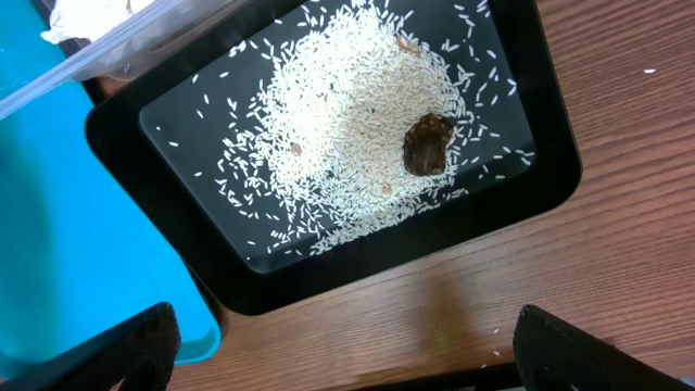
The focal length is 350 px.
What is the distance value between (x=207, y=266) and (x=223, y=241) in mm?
26

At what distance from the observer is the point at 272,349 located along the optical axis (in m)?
0.359

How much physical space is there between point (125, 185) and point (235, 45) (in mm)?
121

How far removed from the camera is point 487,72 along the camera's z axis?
222 mm

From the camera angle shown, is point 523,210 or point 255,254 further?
point 255,254

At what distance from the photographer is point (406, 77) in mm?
223

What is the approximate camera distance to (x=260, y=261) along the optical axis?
307 mm

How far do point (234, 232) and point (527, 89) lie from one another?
9.53 inches

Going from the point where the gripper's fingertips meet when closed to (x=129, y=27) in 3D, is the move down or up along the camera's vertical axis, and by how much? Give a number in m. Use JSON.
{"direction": "up", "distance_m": 0.100}

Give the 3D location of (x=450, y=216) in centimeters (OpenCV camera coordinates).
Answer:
(7.9, 1.7, 26.3)

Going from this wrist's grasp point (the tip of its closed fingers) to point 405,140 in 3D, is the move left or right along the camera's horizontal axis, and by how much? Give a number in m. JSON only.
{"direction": "right", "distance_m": 0.041}

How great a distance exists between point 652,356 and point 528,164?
0.765 feet

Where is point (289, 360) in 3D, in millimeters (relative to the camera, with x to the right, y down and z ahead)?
(-57, 172, 364)

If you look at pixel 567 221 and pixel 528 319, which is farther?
pixel 567 221

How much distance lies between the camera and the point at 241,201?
11.06 inches

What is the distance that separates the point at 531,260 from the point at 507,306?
0.051 meters

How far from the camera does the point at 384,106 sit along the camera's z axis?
9.15 inches

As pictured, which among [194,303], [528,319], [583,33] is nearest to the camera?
[528,319]

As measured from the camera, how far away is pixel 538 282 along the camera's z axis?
291 mm

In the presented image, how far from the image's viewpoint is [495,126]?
23.7cm

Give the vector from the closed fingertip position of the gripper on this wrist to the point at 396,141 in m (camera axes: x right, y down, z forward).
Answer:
(0.036, -0.070, 0.146)

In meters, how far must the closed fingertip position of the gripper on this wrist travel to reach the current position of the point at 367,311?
0.241

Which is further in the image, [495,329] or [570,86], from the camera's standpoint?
[495,329]

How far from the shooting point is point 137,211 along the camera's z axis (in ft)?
0.969

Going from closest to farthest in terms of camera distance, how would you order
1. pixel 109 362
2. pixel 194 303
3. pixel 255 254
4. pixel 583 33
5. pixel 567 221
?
pixel 109 362
pixel 583 33
pixel 567 221
pixel 255 254
pixel 194 303

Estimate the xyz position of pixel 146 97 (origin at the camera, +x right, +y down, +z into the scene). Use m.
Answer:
(-0.138, -0.067, 0.243)

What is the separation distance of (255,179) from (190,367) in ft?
0.833
